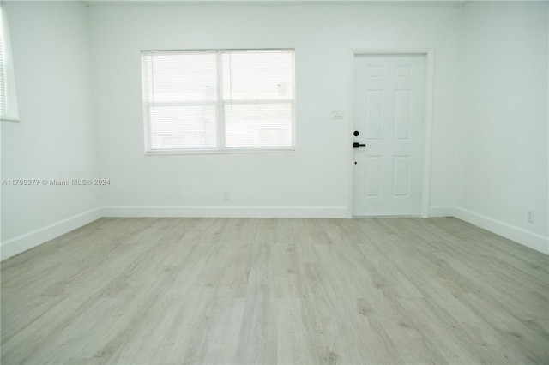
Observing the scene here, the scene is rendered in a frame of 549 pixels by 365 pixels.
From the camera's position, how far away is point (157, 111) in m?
4.18

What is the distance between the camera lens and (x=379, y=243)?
3.09 m

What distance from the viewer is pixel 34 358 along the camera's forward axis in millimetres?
1438

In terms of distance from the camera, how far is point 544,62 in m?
2.83

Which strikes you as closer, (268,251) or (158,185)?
(268,251)

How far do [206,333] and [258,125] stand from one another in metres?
3.01

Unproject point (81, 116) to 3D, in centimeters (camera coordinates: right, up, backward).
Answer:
(-247, 85, -389)

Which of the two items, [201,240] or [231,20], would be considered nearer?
[201,240]

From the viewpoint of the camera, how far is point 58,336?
5.28 ft

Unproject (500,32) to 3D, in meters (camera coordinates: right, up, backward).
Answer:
(2.50, 1.67, -3.36)

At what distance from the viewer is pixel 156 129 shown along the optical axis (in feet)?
13.8

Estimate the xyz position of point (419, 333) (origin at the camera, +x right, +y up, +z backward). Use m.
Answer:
(0.77, -0.80, -1.61)

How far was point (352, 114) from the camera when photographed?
13.3 feet

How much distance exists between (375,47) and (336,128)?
1.17 meters

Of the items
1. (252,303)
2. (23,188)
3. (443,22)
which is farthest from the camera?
(443,22)

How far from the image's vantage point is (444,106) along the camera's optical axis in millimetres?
4090

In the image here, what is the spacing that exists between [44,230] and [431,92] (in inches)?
193

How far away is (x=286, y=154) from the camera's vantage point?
163 inches

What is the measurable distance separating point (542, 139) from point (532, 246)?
103 centimetres

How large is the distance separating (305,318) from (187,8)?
400 cm

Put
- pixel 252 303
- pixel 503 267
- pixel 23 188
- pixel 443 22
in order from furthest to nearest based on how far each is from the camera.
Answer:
pixel 443 22
pixel 23 188
pixel 503 267
pixel 252 303

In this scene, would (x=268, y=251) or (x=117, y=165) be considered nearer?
(x=268, y=251)

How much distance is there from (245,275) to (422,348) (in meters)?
1.28
